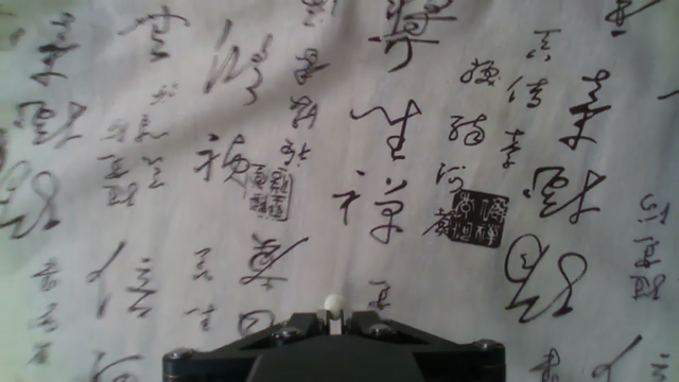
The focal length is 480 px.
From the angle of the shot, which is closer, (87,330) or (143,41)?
(143,41)

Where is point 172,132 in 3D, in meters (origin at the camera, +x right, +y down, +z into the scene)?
(-0.099, -0.032, 0.280)

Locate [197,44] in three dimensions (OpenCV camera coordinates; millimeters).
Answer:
(-81, -80, 270)

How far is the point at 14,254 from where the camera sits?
11.77 inches

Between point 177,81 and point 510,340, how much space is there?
9.50 inches

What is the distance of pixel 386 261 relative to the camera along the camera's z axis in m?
0.28

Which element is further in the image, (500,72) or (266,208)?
(266,208)

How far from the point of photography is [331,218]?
0.917 feet

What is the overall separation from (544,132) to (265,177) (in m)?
0.16

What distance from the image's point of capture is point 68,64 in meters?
0.28

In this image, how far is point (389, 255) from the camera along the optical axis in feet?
0.91

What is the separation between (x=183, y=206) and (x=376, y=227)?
0.381 ft

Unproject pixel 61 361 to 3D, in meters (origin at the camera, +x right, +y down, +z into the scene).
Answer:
(-0.178, 0.110, 0.304)

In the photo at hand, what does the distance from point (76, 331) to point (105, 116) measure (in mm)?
136

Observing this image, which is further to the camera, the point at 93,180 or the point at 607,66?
the point at 93,180

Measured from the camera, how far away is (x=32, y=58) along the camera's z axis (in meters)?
0.28

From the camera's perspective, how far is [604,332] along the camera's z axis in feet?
0.88

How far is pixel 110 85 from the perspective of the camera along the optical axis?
28.0 cm

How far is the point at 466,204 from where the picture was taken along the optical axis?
271 mm

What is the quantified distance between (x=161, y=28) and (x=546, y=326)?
0.901 feet

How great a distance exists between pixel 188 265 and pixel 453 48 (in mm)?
199
